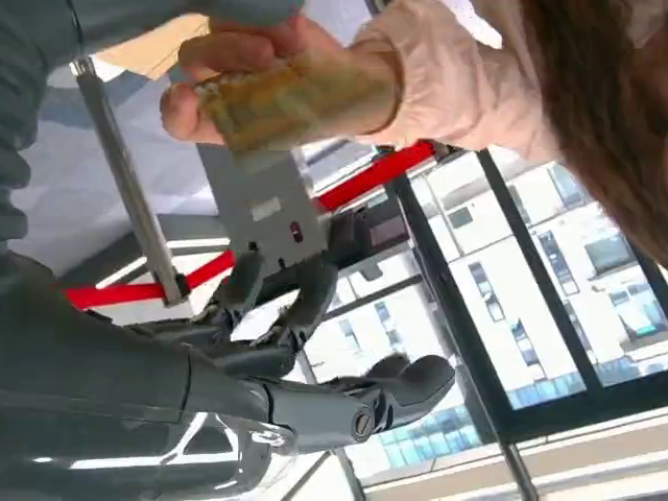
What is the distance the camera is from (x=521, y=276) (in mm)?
3162

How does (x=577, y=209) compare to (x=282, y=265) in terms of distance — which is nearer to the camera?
(x=282, y=265)

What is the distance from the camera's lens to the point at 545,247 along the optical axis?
3093mm

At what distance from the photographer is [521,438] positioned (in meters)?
3.124

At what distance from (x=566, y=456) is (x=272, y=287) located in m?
3.572

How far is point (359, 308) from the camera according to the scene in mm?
3726

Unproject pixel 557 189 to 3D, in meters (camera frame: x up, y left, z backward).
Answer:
(0.416, -1.522, -3.074)

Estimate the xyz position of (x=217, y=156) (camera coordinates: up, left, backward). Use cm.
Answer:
(21.1, 26.0, -100.7)

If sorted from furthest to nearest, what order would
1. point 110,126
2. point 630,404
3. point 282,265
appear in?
point 630,404, point 110,126, point 282,265

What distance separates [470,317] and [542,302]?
49.5cm

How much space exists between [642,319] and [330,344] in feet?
7.372

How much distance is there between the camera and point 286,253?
928mm

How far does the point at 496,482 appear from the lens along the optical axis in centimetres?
345.0

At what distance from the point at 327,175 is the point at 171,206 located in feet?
3.965

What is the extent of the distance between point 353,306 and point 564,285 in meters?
1.580

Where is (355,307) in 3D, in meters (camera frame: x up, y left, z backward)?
(-0.472, -0.176, -3.745)

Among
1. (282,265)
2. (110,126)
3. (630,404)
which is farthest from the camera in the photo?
(630,404)

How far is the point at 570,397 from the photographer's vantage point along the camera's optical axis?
9.840 ft

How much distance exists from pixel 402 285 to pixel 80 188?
231.0 centimetres

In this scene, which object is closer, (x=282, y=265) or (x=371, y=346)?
(x=282, y=265)

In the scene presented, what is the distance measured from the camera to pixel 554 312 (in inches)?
120.15

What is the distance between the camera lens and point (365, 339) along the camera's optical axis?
371.7cm

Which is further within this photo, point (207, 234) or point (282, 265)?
point (207, 234)
